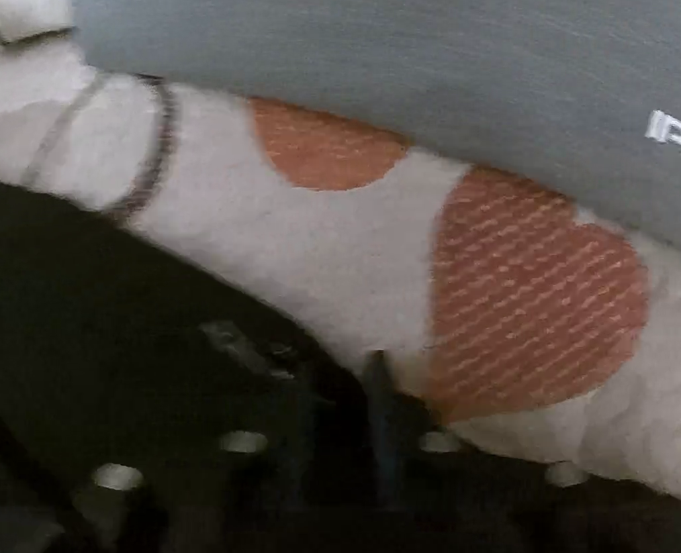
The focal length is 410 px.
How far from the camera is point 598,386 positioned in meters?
0.12

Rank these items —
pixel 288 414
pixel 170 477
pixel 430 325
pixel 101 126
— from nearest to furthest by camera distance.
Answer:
pixel 170 477
pixel 288 414
pixel 430 325
pixel 101 126

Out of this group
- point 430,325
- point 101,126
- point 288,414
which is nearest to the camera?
point 288,414

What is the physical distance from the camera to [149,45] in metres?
0.16

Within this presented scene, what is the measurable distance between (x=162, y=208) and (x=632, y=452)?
0.20 meters

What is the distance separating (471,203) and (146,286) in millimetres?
123

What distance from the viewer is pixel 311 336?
133 millimetres

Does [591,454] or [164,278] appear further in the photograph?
[164,278]

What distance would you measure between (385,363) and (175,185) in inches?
4.24

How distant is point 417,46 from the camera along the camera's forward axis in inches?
4.68

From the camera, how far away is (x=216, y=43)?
14.5cm

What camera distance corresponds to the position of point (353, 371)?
129 mm

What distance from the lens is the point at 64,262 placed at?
0.15m

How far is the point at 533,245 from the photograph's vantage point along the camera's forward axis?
13.2 cm

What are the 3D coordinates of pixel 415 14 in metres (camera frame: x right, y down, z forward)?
(0.024, -0.083, 0.112)

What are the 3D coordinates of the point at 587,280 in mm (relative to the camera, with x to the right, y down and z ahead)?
(86, 2, 126)

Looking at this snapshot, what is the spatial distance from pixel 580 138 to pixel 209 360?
0.14 metres

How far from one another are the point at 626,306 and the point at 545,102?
0.08 meters

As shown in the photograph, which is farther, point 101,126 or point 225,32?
point 101,126

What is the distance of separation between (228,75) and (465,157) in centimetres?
10.2

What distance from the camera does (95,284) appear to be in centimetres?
14.7

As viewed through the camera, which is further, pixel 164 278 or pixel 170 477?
pixel 164 278

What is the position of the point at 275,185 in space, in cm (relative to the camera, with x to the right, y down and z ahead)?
(-2.4, -3.4, 15.0)
